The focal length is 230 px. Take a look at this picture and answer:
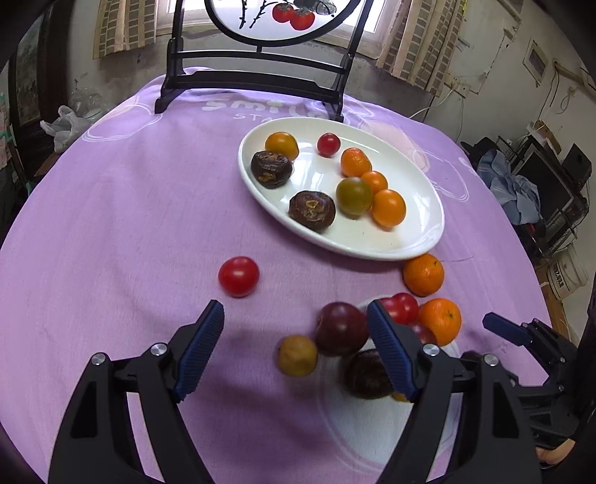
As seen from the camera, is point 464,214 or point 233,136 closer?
point 233,136

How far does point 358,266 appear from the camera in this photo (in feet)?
0.676

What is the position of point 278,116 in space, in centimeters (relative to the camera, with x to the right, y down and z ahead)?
(-2.7, -21.6, 34.2)

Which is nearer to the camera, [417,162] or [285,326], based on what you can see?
[285,326]

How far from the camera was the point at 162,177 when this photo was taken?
215 mm

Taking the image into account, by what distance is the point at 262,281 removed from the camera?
178 mm

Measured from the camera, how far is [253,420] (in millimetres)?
115

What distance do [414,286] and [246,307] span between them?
0.152 meters

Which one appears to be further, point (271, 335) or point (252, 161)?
point (252, 161)

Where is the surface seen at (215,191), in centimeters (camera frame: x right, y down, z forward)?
(-8.2, -5.5, 22.1)

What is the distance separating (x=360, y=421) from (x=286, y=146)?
0.899ft

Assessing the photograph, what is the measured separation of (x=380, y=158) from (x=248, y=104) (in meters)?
0.255

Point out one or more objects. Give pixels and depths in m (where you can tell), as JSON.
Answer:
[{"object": "red tomato", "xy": [238, 276], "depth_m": 0.154}, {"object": "white oval plate", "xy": [417, 242]}, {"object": "dark purple fruit", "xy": [341, 328], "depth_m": 0.138}]

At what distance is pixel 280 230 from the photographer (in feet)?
0.689

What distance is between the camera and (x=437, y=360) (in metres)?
0.063

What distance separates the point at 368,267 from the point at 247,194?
0.141m

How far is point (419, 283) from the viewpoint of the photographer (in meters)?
0.188

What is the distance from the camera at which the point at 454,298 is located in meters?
0.211
